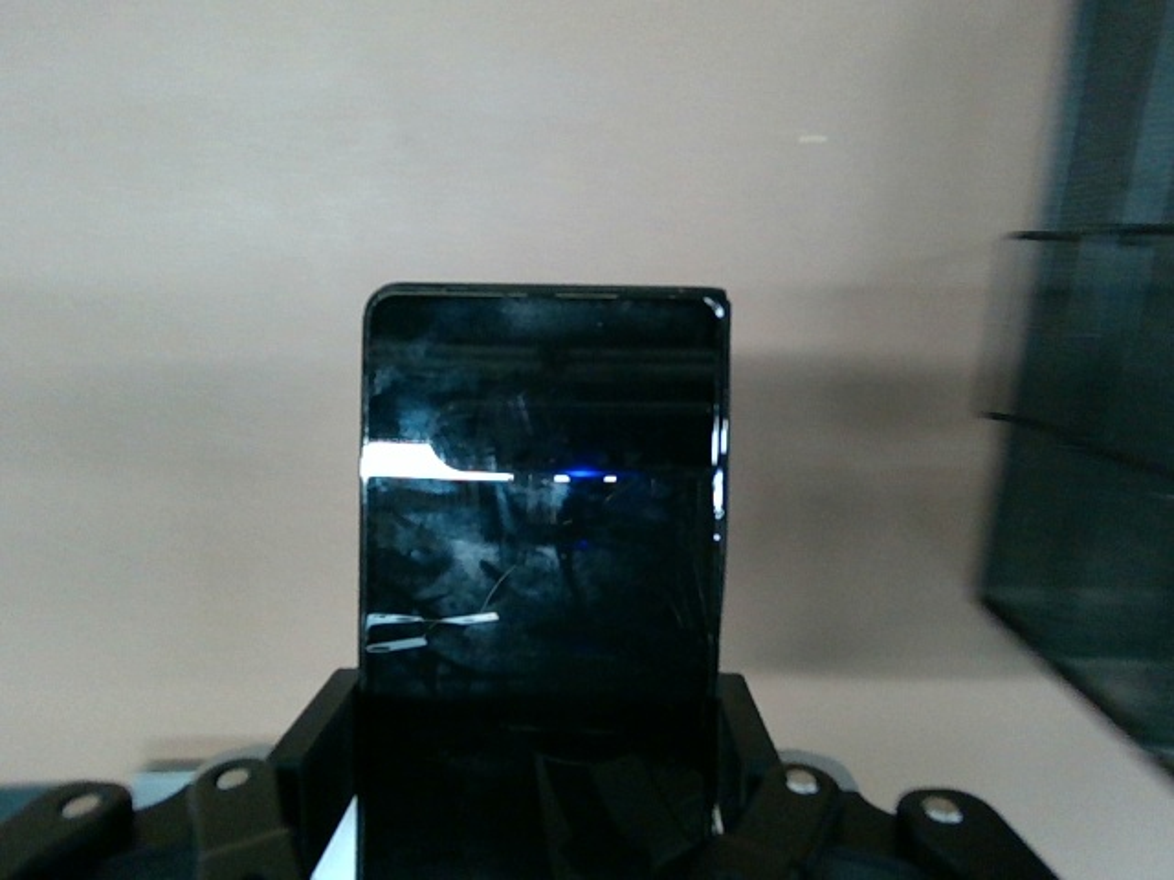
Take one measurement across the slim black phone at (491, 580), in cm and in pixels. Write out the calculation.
Real size ≈ 7.4 cm
Edges: (362, 578), (721, 585)
Size in pixels = √((721 − 362)² + (585 − 578)²) = 359 px
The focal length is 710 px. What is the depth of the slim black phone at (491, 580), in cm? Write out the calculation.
Distance = focal length × real size ÷ size in pixels = 710 × 7.4 ÷ 359 = 14.6 cm
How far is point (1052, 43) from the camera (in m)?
0.32
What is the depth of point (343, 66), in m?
0.32
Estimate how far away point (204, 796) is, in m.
0.11
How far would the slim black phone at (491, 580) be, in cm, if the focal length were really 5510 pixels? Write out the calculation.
Distance = focal length × real size ÷ size in pixels = 5510 × 7.4 ÷ 359 = 113.6 cm
